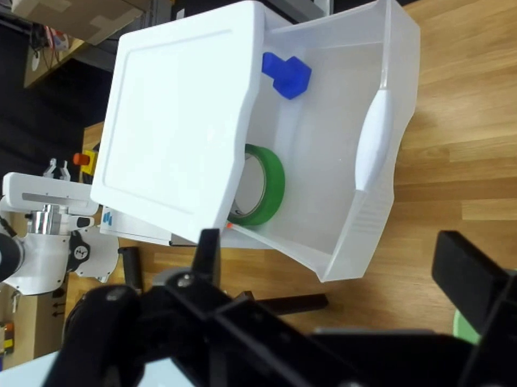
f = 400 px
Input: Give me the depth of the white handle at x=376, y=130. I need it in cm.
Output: Somewhere near 33.2 centimetres.
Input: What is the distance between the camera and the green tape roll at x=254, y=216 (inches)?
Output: I'd say 19.0 inches.
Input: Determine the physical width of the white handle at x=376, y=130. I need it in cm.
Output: Roughly 2.4 centimetres.
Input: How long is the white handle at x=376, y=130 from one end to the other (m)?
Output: 0.087 metres or so.
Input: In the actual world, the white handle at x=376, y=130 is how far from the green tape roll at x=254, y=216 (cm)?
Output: Best guess: 20.0 centimetres.
